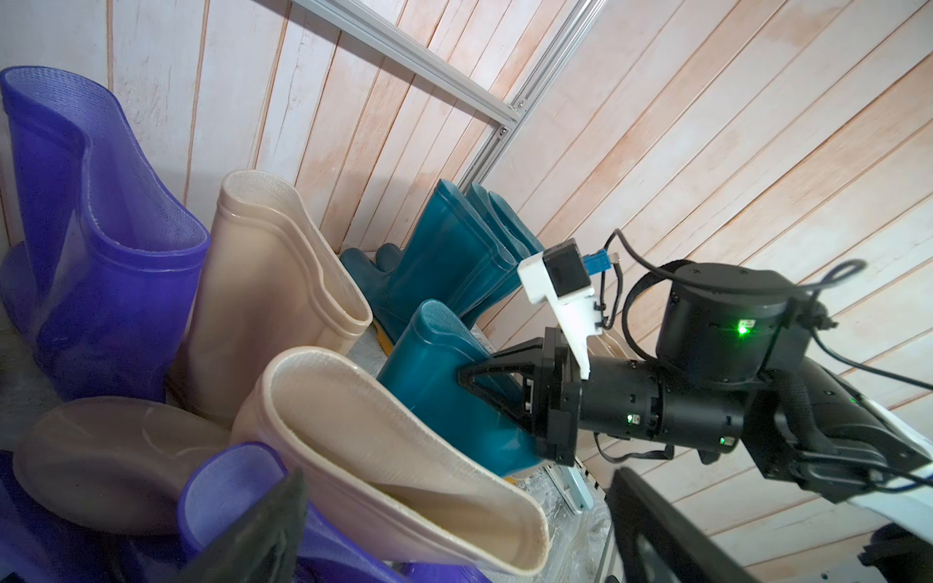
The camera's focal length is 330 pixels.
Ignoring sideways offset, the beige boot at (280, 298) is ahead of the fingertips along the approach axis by 17.5 cm.
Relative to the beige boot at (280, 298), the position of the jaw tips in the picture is lower.
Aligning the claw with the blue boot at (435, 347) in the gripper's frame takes 1.8 cm to the left and 6.3 cm down.
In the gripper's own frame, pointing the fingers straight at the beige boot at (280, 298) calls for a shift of 14.5 cm to the left and 3.2 cm down.
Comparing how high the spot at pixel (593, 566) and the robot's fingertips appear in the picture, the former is lower.
